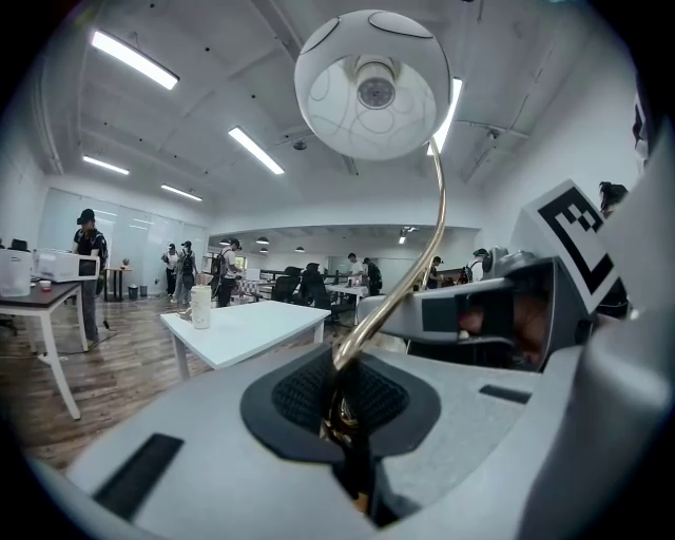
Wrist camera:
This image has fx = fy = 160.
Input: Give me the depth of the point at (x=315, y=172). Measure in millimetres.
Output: 3605 millimetres
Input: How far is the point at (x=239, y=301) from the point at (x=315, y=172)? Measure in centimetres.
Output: 377.6 centimetres
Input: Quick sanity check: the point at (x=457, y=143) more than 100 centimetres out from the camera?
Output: yes
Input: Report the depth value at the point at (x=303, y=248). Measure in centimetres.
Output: 590.5 centimetres
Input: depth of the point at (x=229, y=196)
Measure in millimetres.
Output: 4549 millimetres
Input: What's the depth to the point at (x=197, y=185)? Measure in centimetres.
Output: 373.9 centimetres
